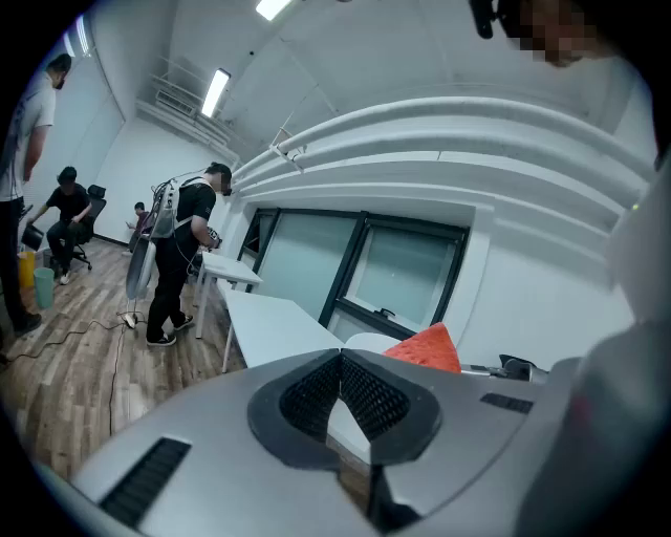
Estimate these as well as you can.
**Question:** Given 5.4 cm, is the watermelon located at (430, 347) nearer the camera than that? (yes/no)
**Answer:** No.

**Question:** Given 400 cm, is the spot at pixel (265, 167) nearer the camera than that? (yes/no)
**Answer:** Yes.

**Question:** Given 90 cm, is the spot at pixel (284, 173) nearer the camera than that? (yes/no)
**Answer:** No.

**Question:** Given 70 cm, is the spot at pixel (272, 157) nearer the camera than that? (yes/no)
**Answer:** No.

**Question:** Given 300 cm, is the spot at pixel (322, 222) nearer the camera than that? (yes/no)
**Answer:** Yes.

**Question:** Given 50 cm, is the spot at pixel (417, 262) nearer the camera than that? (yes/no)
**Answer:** No.

